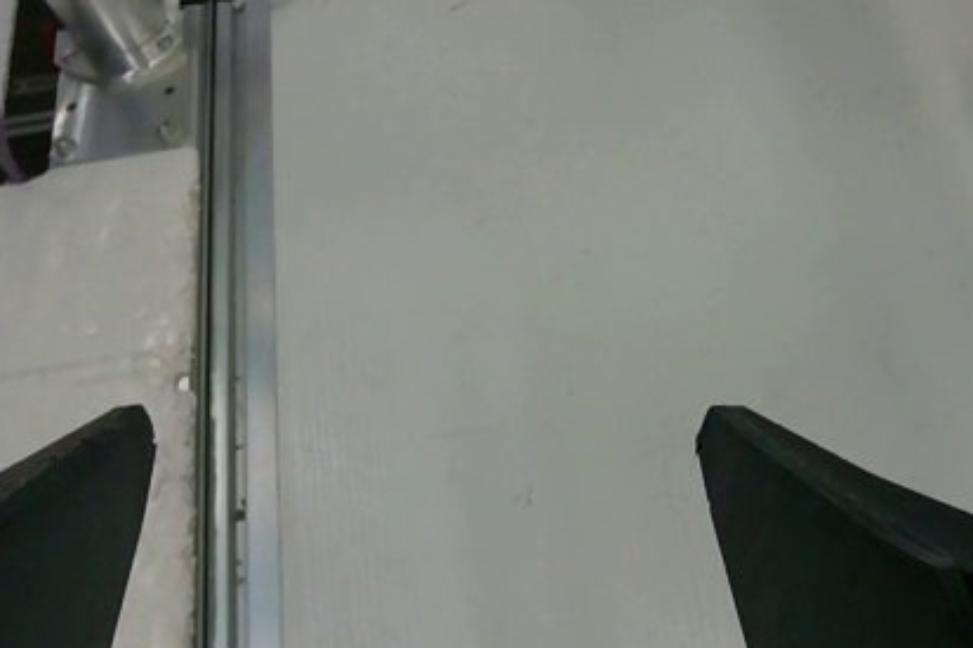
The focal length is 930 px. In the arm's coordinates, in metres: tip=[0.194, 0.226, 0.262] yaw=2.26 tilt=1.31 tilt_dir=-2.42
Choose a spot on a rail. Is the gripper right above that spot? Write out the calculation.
Rail: pixel (232, 307)
Where the gripper would land: (507, 634)
Gap right in the picture: about -0.136 m
Gap up in the picture: about 0.164 m
Picture right, in the arm's axes = (cos(yaw), sin(yaw)) = (cos(2.26), sin(2.26)) = (-0.636, 0.772)
Picture up, in the arm's axes = (-sin(yaw), cos(yaw)) = (-0.772, -0.636)
Move = gap right * picture right + gap up * picture up = -0.136 * (-0.636, 0.772) + 0.164 * (-0.772, -0.636) = (-0.040, -0.209) m
Target = tip + move = (0.194, 0.226) + (-0.040, -0.209) = (0.154, 0.017) m
Length of the move = sqrt((-0.040)^2 + (-0.209)^2) = 0.213 m
Lined up (within 0.02 m)? 0.213 >= 0.02, so no
